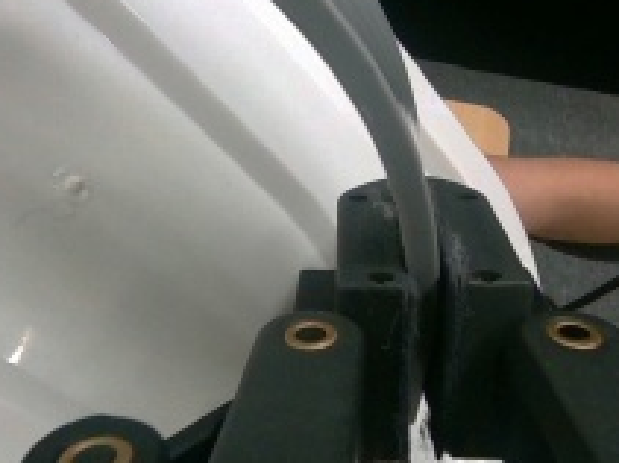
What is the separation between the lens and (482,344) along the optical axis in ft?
0.265

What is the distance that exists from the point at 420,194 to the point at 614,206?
30.1cm

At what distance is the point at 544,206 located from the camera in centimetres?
34.2

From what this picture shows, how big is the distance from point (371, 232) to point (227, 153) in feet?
0.317

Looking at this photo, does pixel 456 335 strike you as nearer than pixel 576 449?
No

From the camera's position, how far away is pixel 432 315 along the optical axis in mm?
90

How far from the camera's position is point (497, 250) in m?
0.087

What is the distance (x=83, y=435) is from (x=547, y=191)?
1.044 feet

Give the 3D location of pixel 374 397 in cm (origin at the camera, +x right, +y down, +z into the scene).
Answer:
(0.9, 2.2, 8.4)

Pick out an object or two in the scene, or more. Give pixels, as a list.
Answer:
- grey handle (394, 80)

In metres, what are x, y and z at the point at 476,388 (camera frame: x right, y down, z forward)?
(0.022, 0.021, 0.083)

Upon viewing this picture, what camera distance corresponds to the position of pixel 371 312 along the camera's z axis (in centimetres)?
8.1

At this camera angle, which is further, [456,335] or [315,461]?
[456,335]

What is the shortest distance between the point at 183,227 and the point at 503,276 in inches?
4.62

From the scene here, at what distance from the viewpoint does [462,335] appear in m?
0.080

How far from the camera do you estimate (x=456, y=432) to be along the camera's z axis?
85mm

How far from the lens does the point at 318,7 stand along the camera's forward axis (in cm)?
6.9
